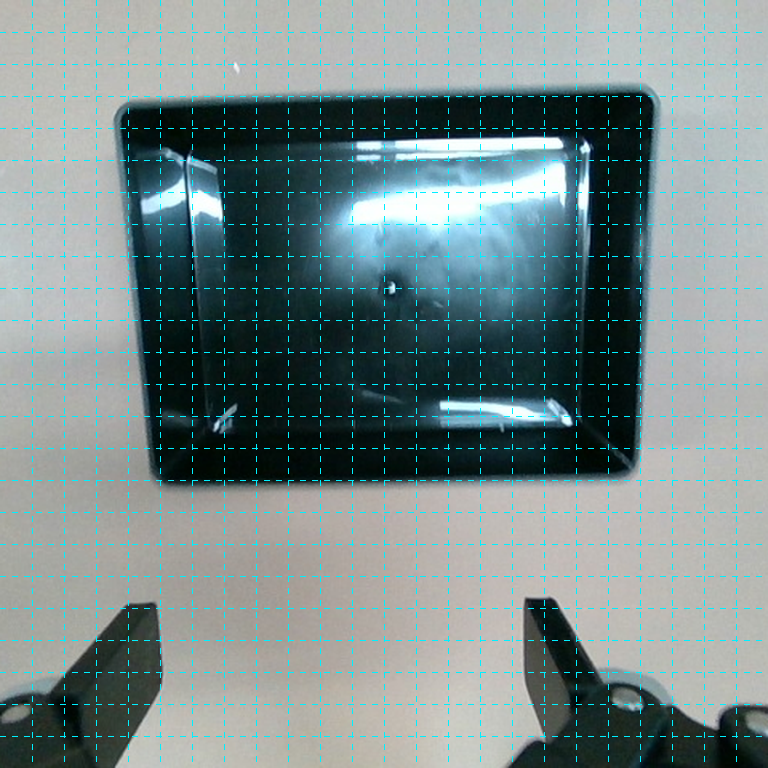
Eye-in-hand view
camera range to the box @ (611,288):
436 millimeters
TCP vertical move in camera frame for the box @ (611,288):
Up
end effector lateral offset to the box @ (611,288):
175 millimeters right
